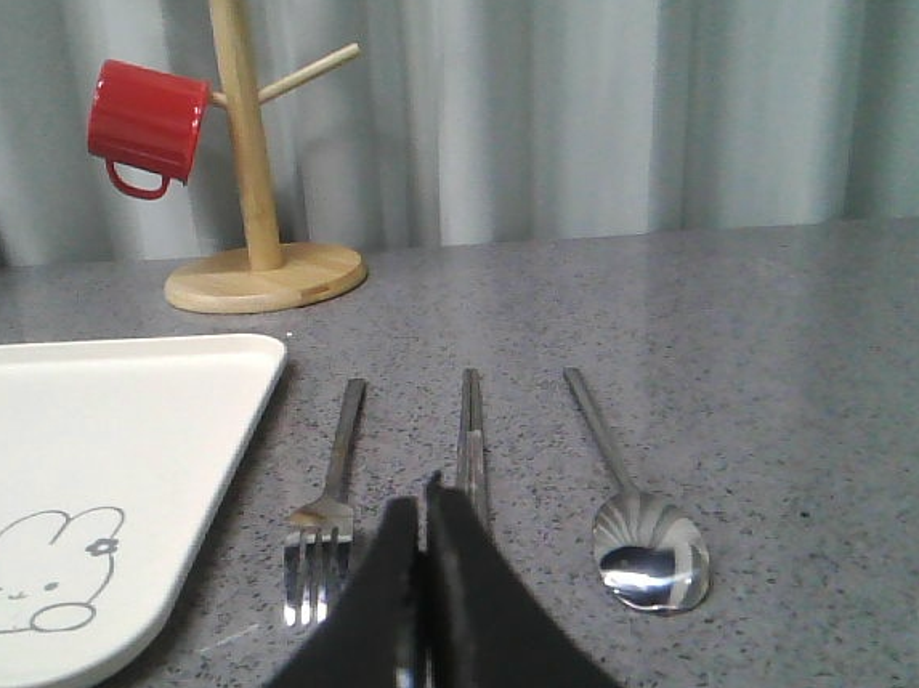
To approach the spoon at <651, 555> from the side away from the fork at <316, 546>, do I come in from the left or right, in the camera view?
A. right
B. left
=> A
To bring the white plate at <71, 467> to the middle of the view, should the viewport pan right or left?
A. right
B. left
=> B
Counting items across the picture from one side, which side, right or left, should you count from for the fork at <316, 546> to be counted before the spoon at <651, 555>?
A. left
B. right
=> A
